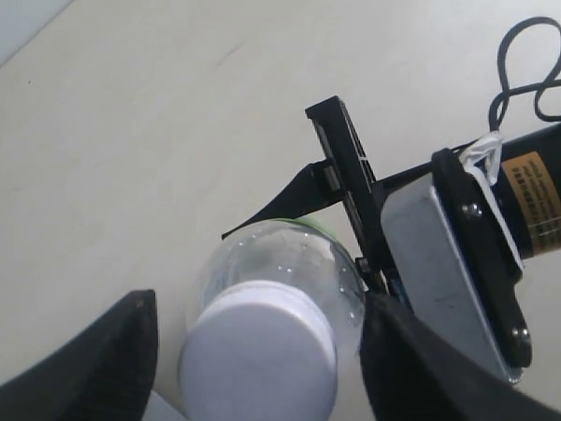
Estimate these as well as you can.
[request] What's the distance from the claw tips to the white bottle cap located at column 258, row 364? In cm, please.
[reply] 1.6 centimetres
